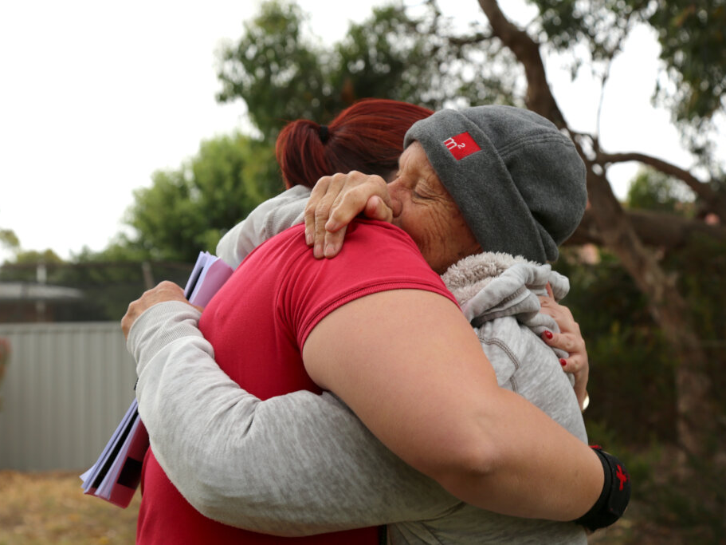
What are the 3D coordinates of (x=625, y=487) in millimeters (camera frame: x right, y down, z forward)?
(430, 352, 1121)

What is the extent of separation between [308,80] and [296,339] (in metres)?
5.87

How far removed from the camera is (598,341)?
5640 mm

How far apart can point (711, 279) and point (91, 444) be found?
8.92 m

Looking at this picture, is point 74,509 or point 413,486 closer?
point 413,486

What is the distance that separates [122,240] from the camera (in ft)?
90.1

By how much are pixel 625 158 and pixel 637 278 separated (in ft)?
3.15

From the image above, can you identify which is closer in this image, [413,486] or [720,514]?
[413,486]

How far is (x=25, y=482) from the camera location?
967 cm

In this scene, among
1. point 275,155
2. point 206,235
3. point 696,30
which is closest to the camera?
point 275,155

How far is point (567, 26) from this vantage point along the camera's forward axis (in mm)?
5231

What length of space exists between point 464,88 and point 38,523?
6.40 m

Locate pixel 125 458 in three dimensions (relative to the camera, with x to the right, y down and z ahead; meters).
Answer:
(-0.50, 0.39, 1.43)

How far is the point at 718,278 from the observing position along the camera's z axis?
18.2ft

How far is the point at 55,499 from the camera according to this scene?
836cm

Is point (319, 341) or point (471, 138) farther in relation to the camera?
point (471, 138)

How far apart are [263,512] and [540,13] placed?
508cm

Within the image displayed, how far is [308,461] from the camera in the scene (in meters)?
0.92

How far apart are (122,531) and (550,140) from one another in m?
7.20

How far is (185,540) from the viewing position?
114cm

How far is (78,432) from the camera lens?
10.4m

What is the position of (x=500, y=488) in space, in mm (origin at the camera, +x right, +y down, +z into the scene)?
(167, 261, 824)

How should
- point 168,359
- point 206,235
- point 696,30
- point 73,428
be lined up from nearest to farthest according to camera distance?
point 168,359 < point 696,30 < point 73,428 < point 206,235
